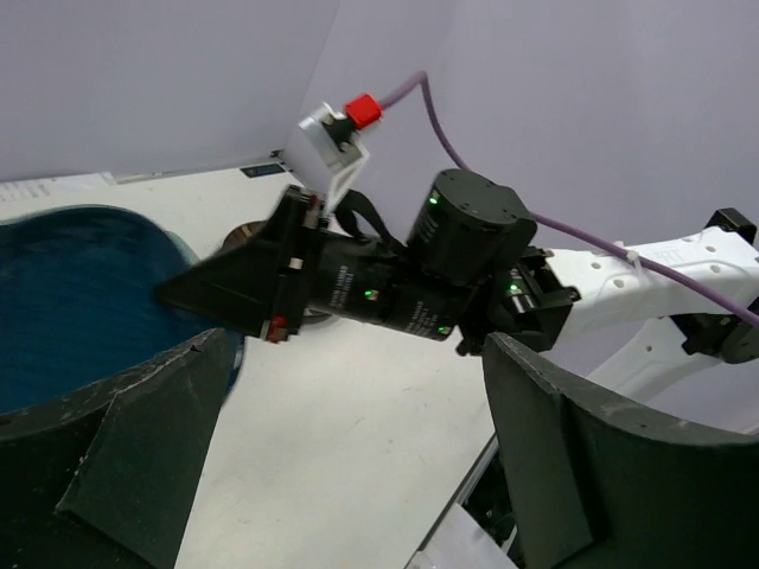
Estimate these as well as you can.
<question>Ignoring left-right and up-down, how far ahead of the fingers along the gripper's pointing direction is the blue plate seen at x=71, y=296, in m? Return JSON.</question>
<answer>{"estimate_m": 0.092}</answer>
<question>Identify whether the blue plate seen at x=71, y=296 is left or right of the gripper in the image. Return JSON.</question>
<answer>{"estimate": "left"}</answer>
